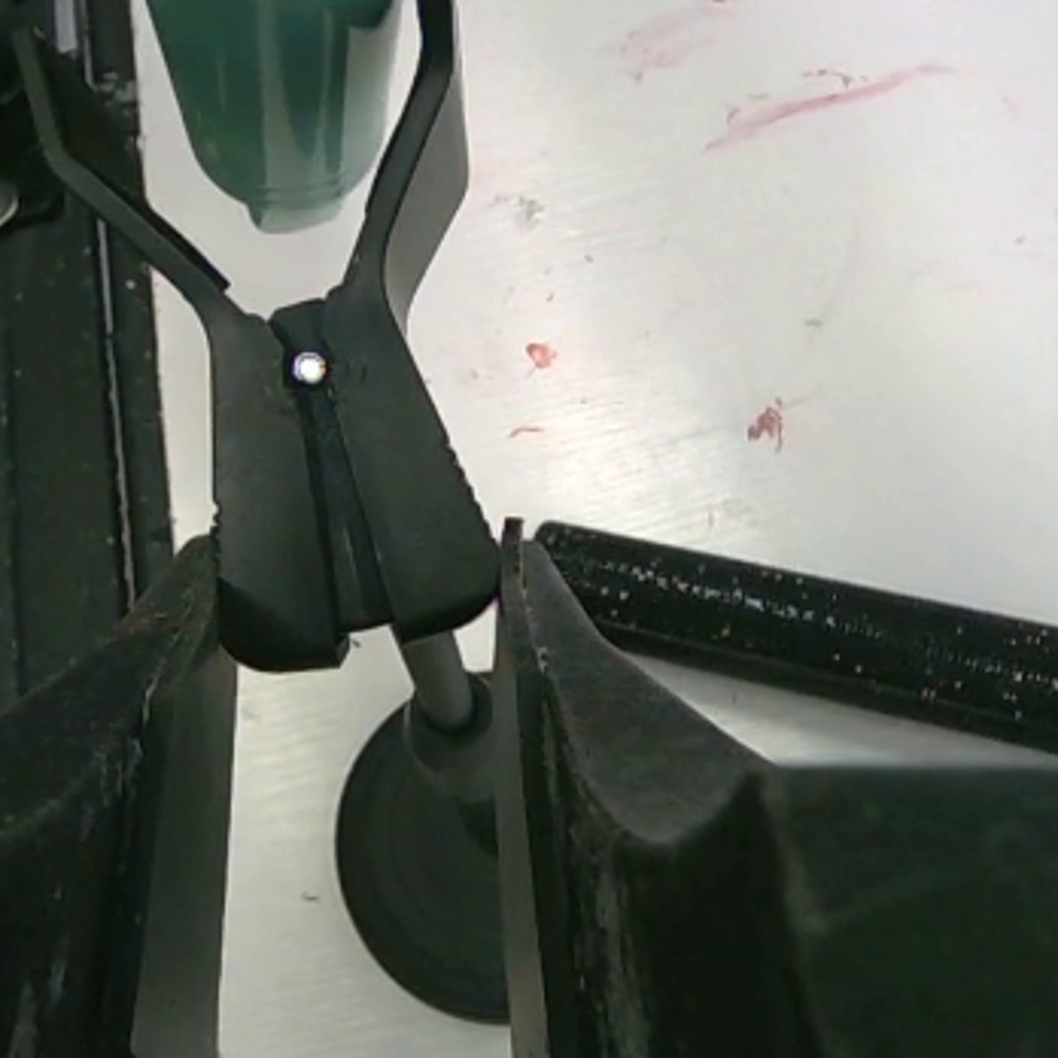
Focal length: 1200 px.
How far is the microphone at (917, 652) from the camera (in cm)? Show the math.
Physical size ≈ 3.7 cm
Endpoints: (906, 716), (927, 599)
Apparent size = sqrt((927 - 906)^2 + (716 - 599)^2) = 119 px
Distance from the camera = focal length * physical size / apparent size = 1200 * 3.7 / 119 = 37.3 cm
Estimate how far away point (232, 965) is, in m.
0.39
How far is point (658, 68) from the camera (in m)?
0.55
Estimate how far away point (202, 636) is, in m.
0.12
